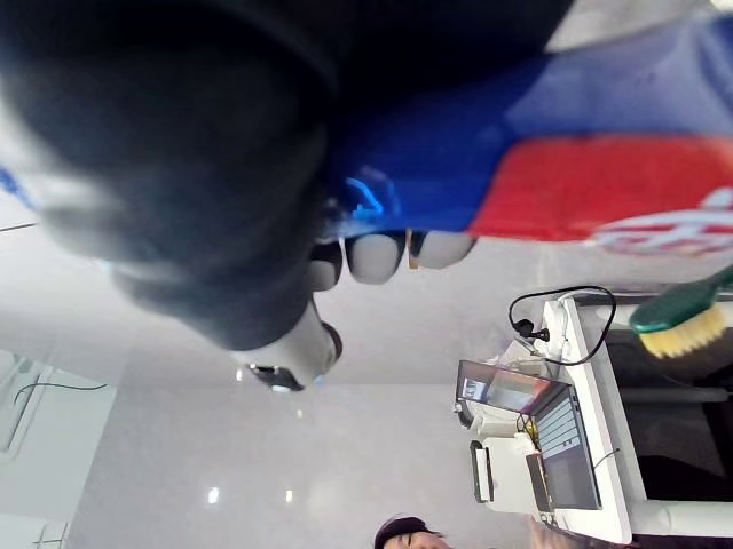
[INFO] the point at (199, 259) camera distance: 65 mm
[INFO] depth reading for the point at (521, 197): 70 mm
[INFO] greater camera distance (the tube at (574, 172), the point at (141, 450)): the point at (141, 450)
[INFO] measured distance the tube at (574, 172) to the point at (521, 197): 10 mm
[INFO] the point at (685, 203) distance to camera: 65 mm
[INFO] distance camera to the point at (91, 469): 1641 mm
